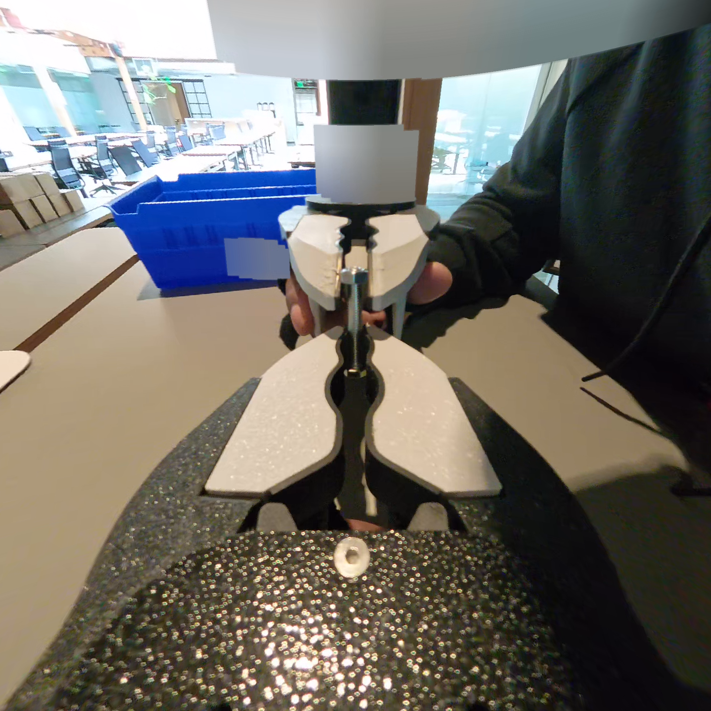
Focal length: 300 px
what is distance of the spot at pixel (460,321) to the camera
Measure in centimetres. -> That's 33.1 cm.
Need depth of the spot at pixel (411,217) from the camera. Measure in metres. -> About 0.168 m from the camera.
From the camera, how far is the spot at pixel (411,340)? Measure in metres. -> I'd say 0.306 m.
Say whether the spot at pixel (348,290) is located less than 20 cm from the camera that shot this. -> yep
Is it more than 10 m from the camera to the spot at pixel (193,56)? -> nope
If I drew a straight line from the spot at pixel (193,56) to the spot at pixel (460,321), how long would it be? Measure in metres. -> Just about 7.150 m.
